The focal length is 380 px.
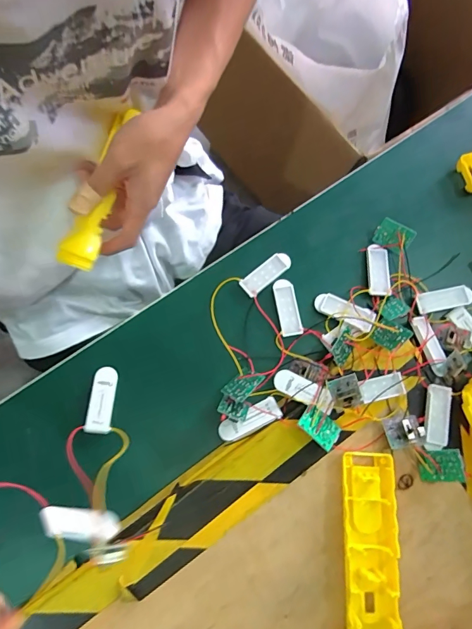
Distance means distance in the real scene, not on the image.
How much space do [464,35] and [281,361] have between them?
102.0 centimetres

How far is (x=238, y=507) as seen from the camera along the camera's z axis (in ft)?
1.07

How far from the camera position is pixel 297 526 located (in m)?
0.32

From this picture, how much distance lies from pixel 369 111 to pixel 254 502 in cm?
83.3

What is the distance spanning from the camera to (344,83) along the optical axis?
667 mm

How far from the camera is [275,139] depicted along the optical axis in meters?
0.80

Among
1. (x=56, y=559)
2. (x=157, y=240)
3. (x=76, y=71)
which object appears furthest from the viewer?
(x=157, y=240)

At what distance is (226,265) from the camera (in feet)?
1.29

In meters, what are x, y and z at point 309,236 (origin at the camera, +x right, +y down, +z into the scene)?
(0.080, -0.084, 0.412)

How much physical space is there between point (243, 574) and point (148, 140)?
1.232 feet

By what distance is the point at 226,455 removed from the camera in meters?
0.34

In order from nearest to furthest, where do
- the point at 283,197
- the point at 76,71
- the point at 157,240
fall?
the point at 76,71, the point at 157,240, the point at 283,197

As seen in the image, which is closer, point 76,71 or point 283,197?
point 76,71

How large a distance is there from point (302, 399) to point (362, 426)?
0.196 ft

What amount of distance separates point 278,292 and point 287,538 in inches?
8.61

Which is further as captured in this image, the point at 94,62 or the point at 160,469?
the point at 160,469

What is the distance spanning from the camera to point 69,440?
1.091 ft

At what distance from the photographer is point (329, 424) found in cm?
33.7

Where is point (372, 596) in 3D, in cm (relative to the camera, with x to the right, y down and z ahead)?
(10.9, 22.5, 30.7)

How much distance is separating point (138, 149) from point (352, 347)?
10.39 inches

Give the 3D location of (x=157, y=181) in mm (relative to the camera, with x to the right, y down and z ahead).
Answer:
(-74, -126, 358)

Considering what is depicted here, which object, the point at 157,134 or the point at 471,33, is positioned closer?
the point at 157,134

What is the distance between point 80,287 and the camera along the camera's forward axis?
0.47m
